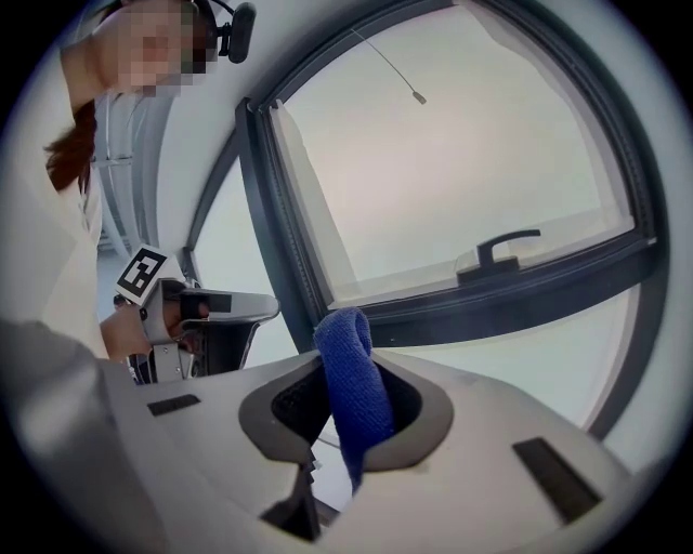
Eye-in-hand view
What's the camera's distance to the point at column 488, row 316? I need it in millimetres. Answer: Maybe 226 millimetres.
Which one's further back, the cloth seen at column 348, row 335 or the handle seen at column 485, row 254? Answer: The more distant is the handle.
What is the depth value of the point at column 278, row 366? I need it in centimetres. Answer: 7.4 centimetres from the camera.
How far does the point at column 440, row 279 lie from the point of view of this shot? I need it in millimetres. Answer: The depth is 326 millimetres.
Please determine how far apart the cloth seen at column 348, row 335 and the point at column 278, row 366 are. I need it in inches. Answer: The distance is about 1.6 inches.
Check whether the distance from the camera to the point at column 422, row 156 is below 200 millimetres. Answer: No
